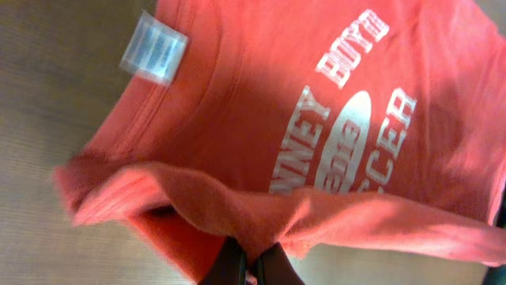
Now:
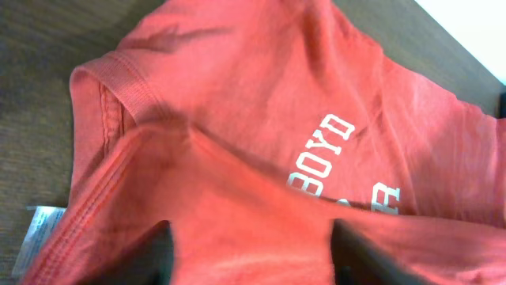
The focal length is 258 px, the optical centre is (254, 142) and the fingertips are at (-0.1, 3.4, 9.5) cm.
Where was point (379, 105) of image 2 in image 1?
[417, 15]
